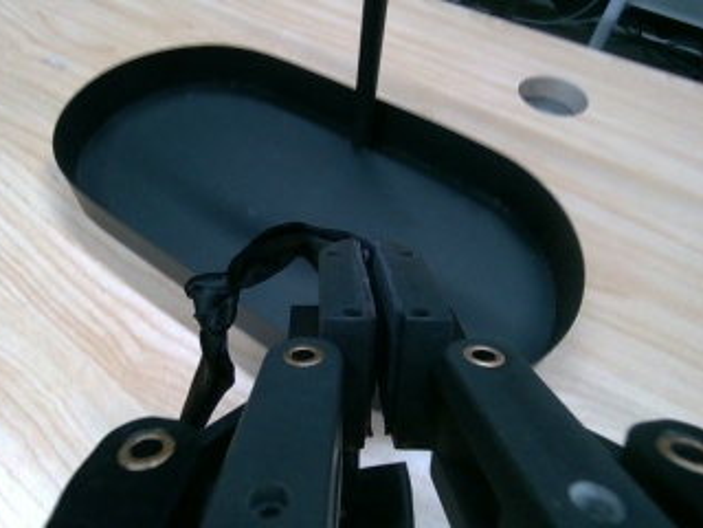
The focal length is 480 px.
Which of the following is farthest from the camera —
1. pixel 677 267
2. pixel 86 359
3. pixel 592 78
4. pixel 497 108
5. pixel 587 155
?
pixel 592 78

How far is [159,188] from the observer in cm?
26.9

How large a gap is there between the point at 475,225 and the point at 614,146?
0.430 ft

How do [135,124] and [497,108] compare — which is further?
[497,108]

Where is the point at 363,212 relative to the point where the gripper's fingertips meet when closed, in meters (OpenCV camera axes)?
(0.004, -0.035, 0.154)

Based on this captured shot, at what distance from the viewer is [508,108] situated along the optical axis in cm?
34.0

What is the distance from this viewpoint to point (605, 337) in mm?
232

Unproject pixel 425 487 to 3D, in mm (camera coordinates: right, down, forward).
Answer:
(28, 86, 185)

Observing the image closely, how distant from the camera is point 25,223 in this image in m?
0.25

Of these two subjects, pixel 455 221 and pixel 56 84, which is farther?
pixel 56 84

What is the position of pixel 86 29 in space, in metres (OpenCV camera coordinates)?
(-0.215, -0.190, 0.373)

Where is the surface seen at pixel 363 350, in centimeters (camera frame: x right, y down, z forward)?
(0.2, 1.4, 7.8)

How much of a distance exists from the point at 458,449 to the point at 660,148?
33.0 centimetres

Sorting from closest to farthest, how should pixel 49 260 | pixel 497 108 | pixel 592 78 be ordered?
pixel 49 260 < pixel 497 108 < pixel 592 78

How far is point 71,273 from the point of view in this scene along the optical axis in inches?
9.14

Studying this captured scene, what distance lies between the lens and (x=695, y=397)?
217mm

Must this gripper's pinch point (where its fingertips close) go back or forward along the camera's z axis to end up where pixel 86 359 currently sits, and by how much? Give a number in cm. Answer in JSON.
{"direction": "forward", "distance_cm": 9.3}

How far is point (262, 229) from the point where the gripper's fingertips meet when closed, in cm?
15.3

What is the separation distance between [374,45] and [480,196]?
102 millimetres

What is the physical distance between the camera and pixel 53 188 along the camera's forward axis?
26.7cm

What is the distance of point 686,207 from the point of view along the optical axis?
290mm

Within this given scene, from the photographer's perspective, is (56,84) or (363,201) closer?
(363,201)

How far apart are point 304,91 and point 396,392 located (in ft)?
0.88

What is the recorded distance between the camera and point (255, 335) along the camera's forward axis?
8.30 inches

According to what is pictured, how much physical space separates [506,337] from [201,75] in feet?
0.86

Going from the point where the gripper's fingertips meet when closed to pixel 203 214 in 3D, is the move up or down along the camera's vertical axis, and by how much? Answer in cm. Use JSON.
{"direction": "up", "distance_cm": 3.4}

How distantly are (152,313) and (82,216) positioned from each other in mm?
81
